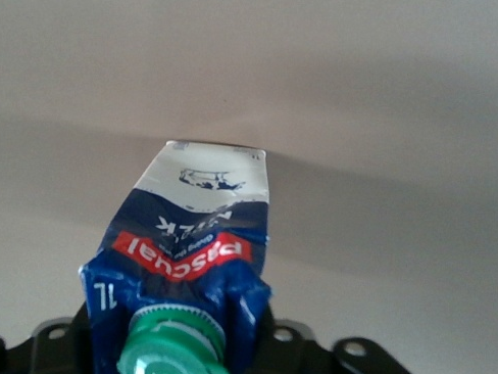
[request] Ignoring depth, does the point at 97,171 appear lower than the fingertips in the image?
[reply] No.
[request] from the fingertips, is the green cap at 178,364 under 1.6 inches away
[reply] No.
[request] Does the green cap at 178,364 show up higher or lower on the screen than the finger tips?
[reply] Lower.
